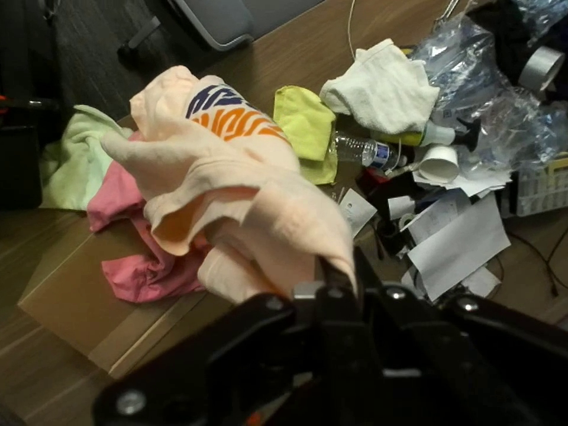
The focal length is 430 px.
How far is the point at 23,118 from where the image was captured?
0.72m

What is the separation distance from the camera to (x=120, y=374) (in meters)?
0.72

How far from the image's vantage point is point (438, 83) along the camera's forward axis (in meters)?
1.02

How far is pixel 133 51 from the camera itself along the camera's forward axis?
145.3 centimetres

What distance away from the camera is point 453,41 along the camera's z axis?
103.7 cm

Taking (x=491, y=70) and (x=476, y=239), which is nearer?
(x=491, y=70)

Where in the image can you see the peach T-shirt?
[231, 183]

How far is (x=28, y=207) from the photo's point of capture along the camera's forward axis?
29.78 inches

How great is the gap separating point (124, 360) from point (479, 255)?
983mm

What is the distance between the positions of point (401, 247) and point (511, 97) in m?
0.44

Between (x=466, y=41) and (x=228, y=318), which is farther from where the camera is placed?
(x=466, y=41)

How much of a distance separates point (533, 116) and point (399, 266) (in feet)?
1.59

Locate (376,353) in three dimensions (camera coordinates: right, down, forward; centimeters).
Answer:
(2.0, 3.1, 9.6)

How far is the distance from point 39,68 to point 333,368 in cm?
138.6

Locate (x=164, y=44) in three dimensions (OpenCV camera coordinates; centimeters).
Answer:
(-42.2, -59.5, 151.9)

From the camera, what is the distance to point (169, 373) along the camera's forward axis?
92mm

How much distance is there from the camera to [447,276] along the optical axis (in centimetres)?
123.5
